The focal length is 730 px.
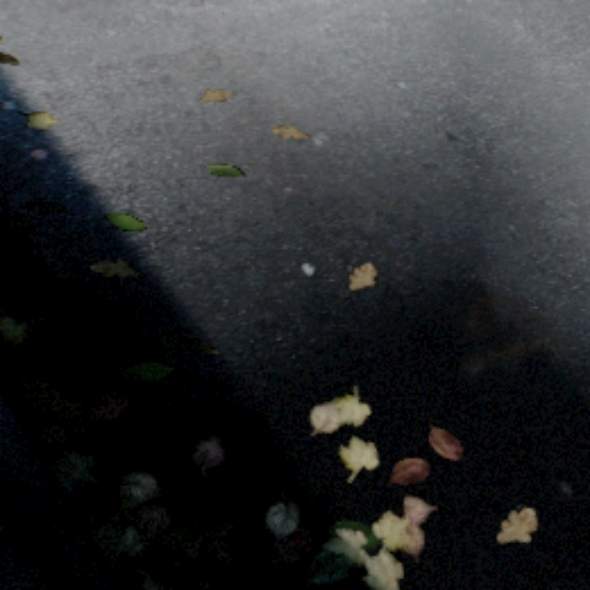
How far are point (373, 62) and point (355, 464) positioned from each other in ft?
9.03

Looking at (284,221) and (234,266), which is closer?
(234,266)

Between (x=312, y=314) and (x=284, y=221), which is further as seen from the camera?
(x=284, y=221)

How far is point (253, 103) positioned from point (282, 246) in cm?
108

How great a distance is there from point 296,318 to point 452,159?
1458 millimetres

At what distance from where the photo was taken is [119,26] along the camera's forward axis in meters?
4.43

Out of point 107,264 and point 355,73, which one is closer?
point 107,264

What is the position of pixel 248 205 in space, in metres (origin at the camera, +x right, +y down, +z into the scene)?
(-0.19, -0.40, 3.53)

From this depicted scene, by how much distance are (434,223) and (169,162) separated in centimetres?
131

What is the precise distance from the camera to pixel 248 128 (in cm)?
393

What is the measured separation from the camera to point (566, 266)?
3.45 metres

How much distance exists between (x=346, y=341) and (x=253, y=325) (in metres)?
0.39

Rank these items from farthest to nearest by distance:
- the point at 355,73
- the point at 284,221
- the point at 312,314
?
the point at 355,73 → the point at 284,221 → the point at 312,314

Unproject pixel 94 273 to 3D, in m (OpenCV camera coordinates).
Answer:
(-0.80, -0.07, 3.17)

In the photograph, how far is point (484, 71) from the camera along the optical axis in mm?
4576

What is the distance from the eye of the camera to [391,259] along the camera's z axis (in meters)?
3.37

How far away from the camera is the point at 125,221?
3.38m

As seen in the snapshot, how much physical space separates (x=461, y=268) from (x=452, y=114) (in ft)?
4.10

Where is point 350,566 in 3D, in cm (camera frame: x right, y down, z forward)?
(19, 92, 237)

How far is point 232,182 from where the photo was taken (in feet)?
11.9

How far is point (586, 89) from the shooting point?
4578 mm

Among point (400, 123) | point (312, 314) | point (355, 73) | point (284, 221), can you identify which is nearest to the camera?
point (312, 314)

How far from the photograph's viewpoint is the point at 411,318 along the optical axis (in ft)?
10.3
